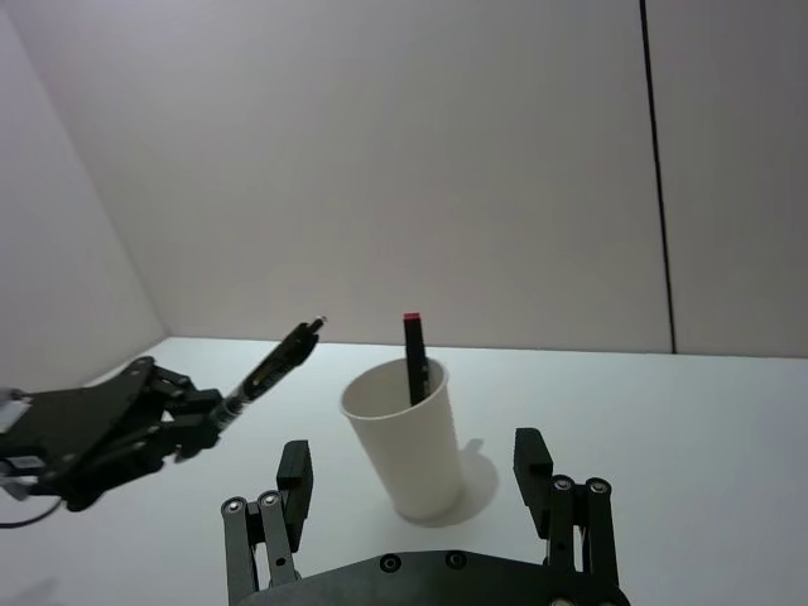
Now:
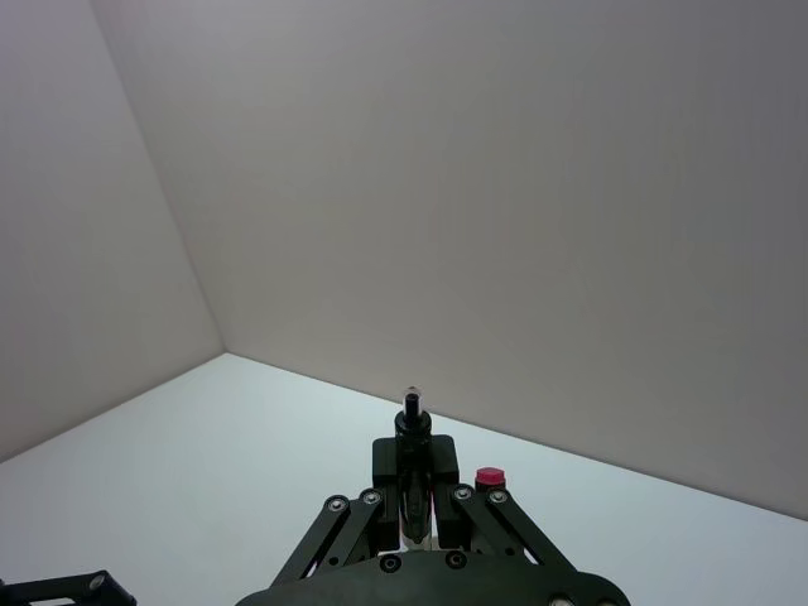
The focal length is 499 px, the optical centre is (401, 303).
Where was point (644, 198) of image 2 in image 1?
[491, 154]
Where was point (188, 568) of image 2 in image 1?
[187, 475]
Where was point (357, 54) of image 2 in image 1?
[284, 65]
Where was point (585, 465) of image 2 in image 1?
[479, 353]
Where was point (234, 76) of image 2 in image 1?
[173, 84]
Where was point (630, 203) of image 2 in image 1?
[483, 159]
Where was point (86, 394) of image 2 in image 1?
[44, 380]
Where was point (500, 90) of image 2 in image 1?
[392, 88]
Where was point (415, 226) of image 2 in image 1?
[339, 194]
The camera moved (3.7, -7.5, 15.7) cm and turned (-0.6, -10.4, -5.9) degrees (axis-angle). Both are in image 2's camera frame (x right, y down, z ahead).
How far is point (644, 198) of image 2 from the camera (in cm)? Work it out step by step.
In image 1: (491, 154)
Lens distortion: small
Without the rotation = (491, 154) rotated by (0.6, 10.4, 5.9) degrees = (606, 155)
Disparity in y = 155 - 198 = -43 px
Pixels from centre = 155 - 303 = -148 px
Depth = (focal length * move down - pixels from centre * move ahead) / disparity = (499 * (-7.5) - (-148) * 15.7) / (-43) = (-3742.5 - (-2323.6)) / (-43) = -1418.9 / (-43) = 33.0 cm
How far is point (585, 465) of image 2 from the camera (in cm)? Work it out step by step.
In image 1: (479, 353)
Lens distortion: small
Without the rotation = (479, 353) rotated by (0.6, 10.4, 5.9) degrees = (570, 363)
Disparity in y = 363 - 465 = -102 px
Pixels from centre = 363 - 303 = 60 px
Depth = (focal length * move down - pixels from centre * move ahead) / disparity = (499 * (-7.5) - 60 * 15.7) / (-102) = (-3742.5 - 942) / (-102) = -4684.5 / (-102) = 45.9 cm
